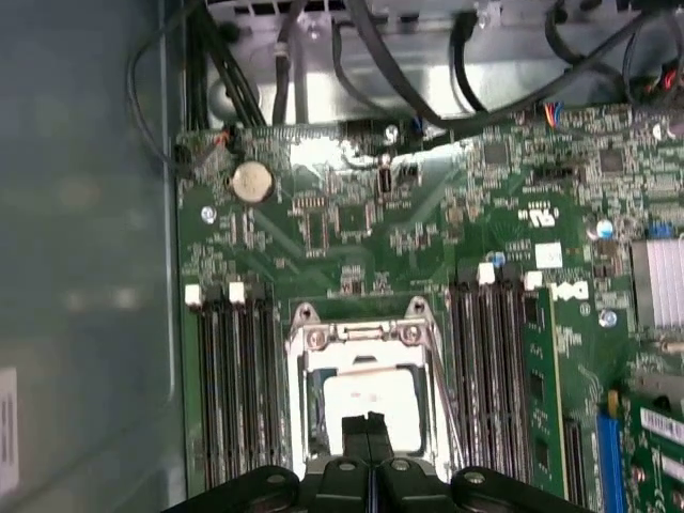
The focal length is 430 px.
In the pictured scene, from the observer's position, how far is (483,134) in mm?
214

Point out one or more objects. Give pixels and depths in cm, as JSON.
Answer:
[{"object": "cpu", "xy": [368, 387], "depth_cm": 19.9}, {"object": "socket", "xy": [320, 340], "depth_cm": 20.4}]

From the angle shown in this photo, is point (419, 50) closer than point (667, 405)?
No

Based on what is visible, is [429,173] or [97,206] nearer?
[97,206]

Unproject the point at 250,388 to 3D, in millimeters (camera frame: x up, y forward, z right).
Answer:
(-62, 206, -43)

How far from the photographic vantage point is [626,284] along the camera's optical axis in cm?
20.8

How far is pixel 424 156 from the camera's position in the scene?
21.4 centimetres

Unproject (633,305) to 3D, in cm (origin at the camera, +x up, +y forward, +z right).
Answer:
(-2.2, 20.8, 14.5)

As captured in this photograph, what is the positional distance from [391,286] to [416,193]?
0.048 m

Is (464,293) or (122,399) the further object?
(464,293)

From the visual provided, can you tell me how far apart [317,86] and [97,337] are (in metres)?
0.166

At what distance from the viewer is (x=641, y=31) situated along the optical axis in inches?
8.73

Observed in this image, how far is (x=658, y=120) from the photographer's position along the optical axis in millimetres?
212

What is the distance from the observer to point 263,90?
23.4cm

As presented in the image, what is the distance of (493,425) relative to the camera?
0.203 meters

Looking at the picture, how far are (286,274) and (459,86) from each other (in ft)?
0.439

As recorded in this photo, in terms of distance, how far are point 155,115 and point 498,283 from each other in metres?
0.182

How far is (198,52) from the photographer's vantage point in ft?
0.769
